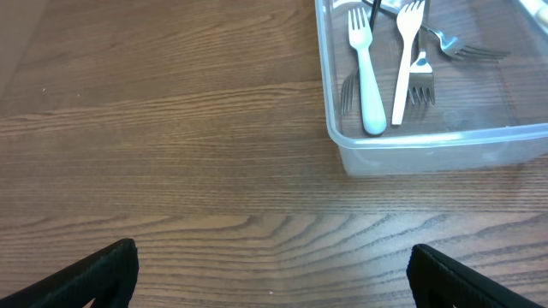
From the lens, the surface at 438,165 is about 0.24 metres away.
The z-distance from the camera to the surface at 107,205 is 0.33 metres.
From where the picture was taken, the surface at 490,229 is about 0.23 metres away.
